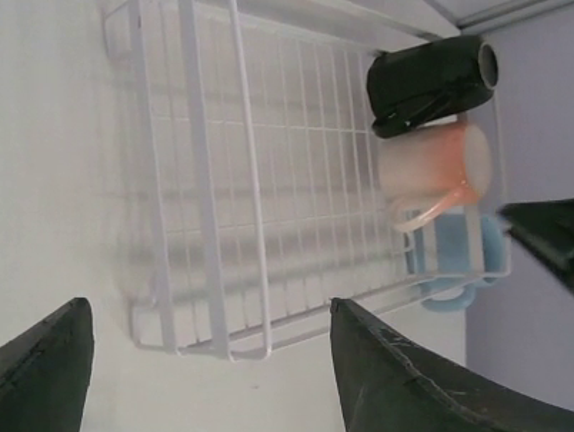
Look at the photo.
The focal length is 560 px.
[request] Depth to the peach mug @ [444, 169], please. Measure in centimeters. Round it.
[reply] roughly 55 centimeters
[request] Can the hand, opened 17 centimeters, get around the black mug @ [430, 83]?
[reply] yes
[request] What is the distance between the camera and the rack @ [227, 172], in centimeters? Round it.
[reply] roughly 50 centimeters
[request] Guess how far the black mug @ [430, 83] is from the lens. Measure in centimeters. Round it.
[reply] roughly 55 centimeters
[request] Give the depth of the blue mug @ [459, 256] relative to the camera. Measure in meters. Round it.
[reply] roughly 0.64 meters
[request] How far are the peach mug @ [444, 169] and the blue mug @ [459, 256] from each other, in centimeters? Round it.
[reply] roughly 14 centimeters
